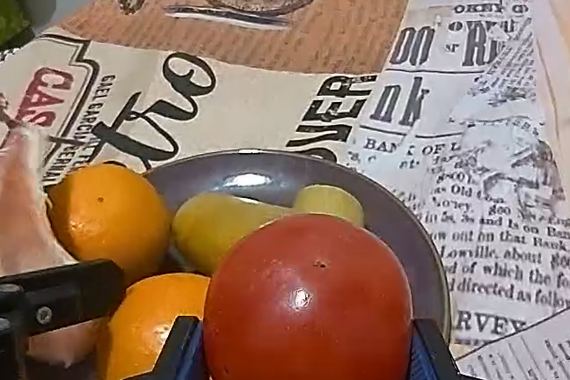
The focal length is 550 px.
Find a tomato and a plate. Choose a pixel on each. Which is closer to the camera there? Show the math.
Tomato: at (309, 324), depth ≈ 9.9 cm
Plate: at (405, 227), depth ≈ 26.0 cm
Depths: 9.9 < 26.0
Closer: tomato
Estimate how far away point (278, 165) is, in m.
0.301
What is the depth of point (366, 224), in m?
0.265
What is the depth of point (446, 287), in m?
0.232
